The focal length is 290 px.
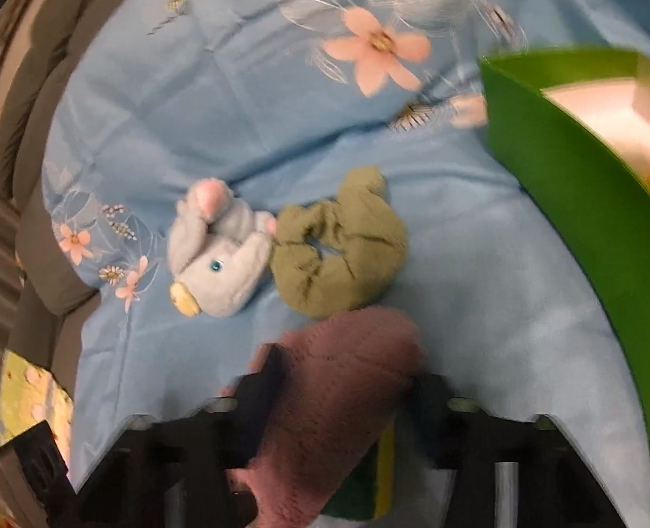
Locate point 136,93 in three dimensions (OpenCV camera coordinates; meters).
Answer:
(-0.236, -0.213, 0.255)

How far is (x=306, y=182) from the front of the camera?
263 mm

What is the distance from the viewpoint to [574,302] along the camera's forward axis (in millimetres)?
107

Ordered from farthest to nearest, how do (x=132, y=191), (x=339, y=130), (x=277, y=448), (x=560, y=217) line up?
1. (x=132, y=191)
2. (x=339, y=130)
3. (x=560, y=217)
4. (x=277, y=448)

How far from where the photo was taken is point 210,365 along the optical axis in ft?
0.721

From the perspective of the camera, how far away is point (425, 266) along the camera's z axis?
164 millimetres

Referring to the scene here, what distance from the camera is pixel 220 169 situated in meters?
0.328

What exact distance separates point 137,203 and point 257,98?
0.267 metres

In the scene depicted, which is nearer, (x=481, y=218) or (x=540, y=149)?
(x=540, y=149)

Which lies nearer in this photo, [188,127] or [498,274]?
[498,274]

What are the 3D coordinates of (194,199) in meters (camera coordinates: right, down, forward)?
(-0.094, -0.047, 0.188)

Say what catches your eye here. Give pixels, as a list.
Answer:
- green open cardboard box [599,218]

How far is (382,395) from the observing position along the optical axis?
10.1 cm

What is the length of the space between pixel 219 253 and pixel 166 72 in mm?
239

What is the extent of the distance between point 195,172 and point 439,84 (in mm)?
304

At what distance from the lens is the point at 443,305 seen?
147mm

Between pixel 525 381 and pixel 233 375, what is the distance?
193 mm

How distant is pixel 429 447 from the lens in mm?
71
